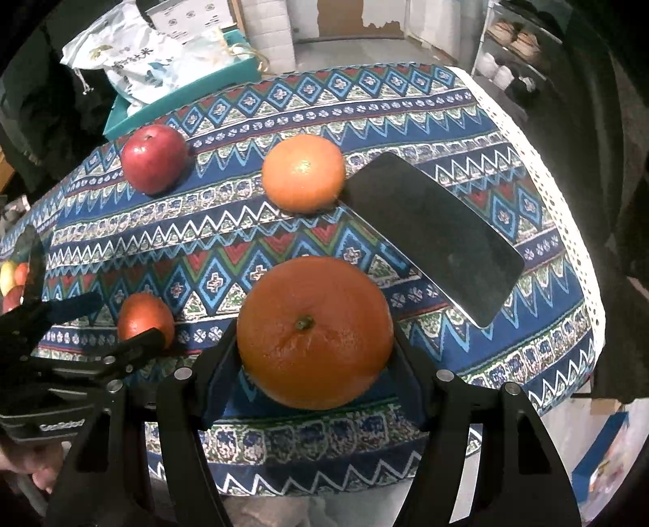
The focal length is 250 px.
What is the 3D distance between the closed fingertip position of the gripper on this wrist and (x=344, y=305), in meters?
0.04

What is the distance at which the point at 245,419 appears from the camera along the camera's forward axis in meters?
0.13

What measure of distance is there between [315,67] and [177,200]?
3.680 ft

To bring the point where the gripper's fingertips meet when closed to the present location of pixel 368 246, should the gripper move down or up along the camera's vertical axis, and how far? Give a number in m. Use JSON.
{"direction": "up", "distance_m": 0.048}

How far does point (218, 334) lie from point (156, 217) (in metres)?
0.14

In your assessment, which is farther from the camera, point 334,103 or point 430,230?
point 334,103

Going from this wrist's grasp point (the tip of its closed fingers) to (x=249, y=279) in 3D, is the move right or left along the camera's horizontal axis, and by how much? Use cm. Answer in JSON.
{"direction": "left", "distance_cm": 5.0}

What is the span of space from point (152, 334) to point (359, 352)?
0.12 metres

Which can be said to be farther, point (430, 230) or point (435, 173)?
point (435, 173)

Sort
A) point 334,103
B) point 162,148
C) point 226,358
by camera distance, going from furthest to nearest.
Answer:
point 334,103 > point 162,148 > point 226,358

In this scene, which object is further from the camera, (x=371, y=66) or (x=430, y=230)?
(x=371, y=66)

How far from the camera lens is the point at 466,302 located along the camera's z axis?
0.15 meters

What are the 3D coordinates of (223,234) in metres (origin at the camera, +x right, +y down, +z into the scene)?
(-0.076, -0.024, 0.201)

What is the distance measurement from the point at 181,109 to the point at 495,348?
411 mm

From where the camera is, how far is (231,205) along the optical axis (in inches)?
8.34

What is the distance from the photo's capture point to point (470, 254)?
160 millimetres

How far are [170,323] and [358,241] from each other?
0.496 ft

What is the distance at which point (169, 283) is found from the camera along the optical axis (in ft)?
0.61

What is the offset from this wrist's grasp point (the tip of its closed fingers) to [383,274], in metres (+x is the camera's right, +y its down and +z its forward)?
(0.049, -0.028, 0.044)

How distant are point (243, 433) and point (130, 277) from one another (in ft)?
0.56

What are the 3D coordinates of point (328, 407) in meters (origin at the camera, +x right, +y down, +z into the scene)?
(0.006, 0.061, 0.092)

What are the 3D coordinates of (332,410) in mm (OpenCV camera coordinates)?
(11, 87, 129)

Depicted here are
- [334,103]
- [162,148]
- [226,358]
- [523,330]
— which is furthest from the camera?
[334,103]

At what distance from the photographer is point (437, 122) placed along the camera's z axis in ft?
0.72

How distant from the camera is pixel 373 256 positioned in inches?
7.07

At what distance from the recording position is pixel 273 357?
0.09 meters

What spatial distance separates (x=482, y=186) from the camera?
7.24 inches
